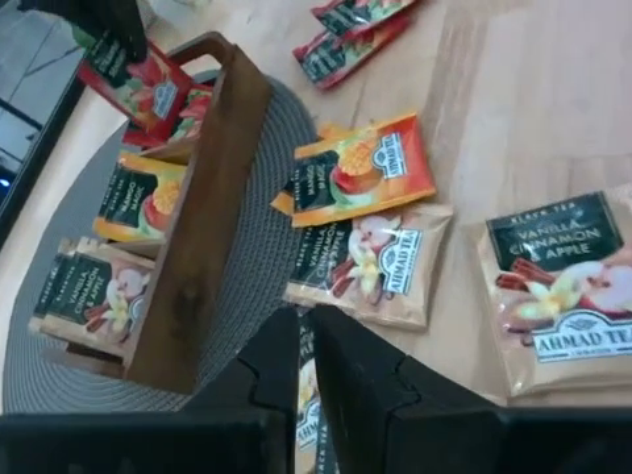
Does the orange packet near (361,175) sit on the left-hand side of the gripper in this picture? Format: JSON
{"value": false}

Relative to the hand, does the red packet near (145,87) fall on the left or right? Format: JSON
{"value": "left"}

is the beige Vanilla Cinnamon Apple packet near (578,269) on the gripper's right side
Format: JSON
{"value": true}

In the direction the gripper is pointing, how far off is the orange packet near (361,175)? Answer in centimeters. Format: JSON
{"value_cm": 13.7}

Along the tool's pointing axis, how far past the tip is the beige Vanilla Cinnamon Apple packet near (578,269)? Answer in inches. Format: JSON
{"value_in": 2.1}

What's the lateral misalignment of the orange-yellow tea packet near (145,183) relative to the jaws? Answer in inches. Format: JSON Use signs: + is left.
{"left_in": 3.8}

